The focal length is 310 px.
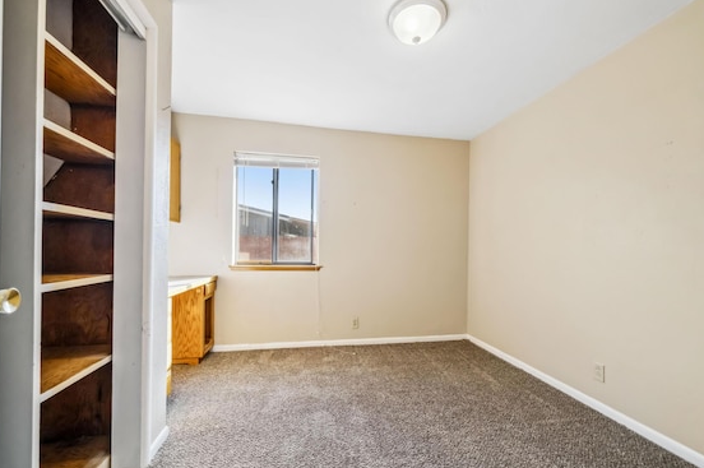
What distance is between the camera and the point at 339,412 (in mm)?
1907

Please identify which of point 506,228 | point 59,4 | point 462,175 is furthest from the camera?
point 462,175

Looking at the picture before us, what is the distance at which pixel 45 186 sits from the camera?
4.70ft

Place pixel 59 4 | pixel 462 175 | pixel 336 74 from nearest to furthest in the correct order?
pixel 59 4, pixel 336 74, pixel 462 175

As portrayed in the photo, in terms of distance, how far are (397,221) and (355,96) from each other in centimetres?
134

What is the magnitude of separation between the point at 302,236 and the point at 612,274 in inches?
102

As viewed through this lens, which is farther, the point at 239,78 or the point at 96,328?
the point at 239,78

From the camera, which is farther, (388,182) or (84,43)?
(388,182)

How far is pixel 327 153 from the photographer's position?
3235 millimetres

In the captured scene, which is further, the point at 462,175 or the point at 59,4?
the point at 462,175

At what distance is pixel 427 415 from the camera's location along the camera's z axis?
187 cm

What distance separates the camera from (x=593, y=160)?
2.03 m

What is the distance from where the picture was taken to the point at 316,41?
1928 millimetres

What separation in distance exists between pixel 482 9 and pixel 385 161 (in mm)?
1778

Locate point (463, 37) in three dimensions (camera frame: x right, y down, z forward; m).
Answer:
(0.66, -1.15, 1.84)

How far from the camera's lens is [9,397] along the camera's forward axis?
0.88 metres

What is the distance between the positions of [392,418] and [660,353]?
60.1 inches

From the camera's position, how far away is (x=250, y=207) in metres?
3.19

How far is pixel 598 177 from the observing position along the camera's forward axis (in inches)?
78.4

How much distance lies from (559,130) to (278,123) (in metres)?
2.47

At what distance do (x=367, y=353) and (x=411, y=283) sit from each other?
890 mm

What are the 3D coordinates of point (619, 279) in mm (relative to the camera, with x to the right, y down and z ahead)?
(1642, 284, 1831)

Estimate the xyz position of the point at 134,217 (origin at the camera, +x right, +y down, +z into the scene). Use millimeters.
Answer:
(-965, -70, 1402)
